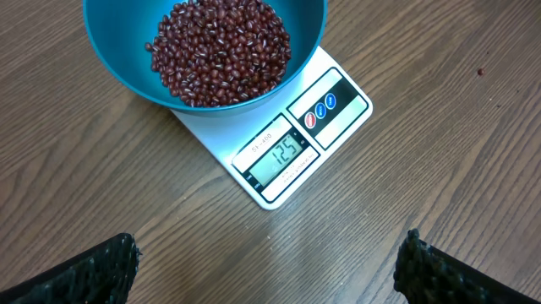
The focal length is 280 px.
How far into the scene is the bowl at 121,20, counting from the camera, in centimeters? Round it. roughly 21 cm
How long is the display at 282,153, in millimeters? roughly 52 mm
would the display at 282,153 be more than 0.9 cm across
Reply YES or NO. YES
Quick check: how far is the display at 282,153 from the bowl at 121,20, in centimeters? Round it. roughly 17 cm
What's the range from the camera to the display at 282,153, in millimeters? roughly 260 mm
